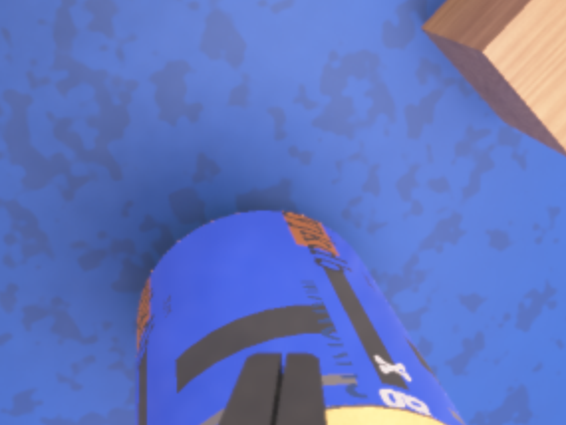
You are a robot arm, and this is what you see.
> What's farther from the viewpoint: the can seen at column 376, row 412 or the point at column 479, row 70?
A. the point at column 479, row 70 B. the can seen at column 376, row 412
A. the point at column 479, row 70
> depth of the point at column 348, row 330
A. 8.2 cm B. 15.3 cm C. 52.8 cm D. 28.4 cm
B. 15.3 cm
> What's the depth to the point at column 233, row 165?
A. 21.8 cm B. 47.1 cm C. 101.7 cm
A. 21.8 cm
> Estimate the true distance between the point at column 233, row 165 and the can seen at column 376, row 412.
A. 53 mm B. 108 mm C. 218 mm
B. 108 mm
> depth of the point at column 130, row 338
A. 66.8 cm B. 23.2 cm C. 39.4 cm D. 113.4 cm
B. 23.2 cm
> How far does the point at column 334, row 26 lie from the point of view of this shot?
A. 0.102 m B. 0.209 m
B. 0.209 m
